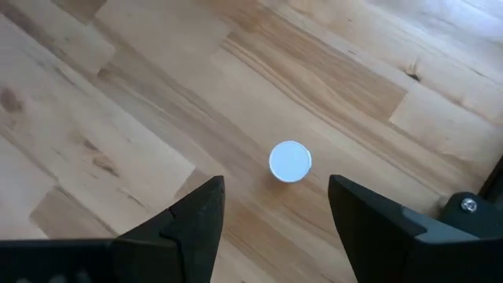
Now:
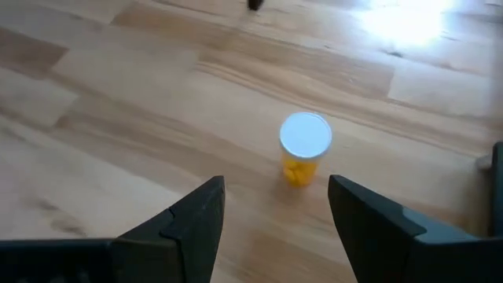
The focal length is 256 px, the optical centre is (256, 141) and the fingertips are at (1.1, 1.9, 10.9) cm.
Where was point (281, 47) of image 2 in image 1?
[308, 42]
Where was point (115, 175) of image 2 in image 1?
[142, 133]
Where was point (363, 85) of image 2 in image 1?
[370, 102]
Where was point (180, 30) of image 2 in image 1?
out of view
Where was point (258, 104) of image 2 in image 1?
[271, 99]
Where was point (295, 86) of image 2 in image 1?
[308, 87]
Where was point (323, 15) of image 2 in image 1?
[360, 13]
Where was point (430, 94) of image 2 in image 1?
[429, 127]
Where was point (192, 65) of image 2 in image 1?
[219, 42]
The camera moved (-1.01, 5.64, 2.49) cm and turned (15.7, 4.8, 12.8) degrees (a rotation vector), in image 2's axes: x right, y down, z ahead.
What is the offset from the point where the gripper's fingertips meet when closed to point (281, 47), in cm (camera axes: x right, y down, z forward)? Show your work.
Match in image 1: (308, 42)
Lens distortion: small
Corrected for the turn = (308, 42) rotated by (-15.7, -4.8, -12.8) degrees = (269, 111)
Shift in y = 111 - 47 = 64 px
Pixels from centre = 111 - 141 = -30 px
Depth = (focal length * move down - pixels from centre * move ahead) / shift = (256 * 5.64 - (-30) * 2.49) / 64 = (1443.84 - (-74.7)) / 64 = 1518.54 / 64 = 23.7 cm
Right of the camera = (x - centre x) * depth / focal length = (281 - 256) * 23.7 / 256 = 2.3 cm
Down from the camera = (y - centre y) * depth / focal length = (47 - 141) * 23.7 / 256 = -8.7 cm
Offset = (right, down, depth) - fingertips = (2.3, -8.7, 23.7) - (1.1, 1.9, 10.9) = (1.2, -10.6, 12.8) cm
Between the fingers? no
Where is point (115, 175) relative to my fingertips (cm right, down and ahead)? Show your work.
Match in image 1: (142, 133)
Lens distortion: small
Corrected for the turn = (142, 133) rotated by (-15.7, -4.8, -12.8) degrees = (119, 236)
Shift in y = 236 - 175 = 61 px
Pixels from centre = 236 - 141 = 95 px
Depth = (focal length * move down - pixels from centre * move ahead) / shift = (256 * 5.64 - 95 * 2.49) / 61 = (1443.84 - 236.55) / 61 = 1207.29 / 61 = 19.8 cm
Right of the camera ≈ -11.1 cm
Down from the camera ≈ 2.7 cm
Offset = (right, down, depth) - fingertips = (-11.1, 2.7, 19.8) - (1.1, 1.9, 10.9) = (-12.2, 0.8, 8.9) cm
Between the fingers? no
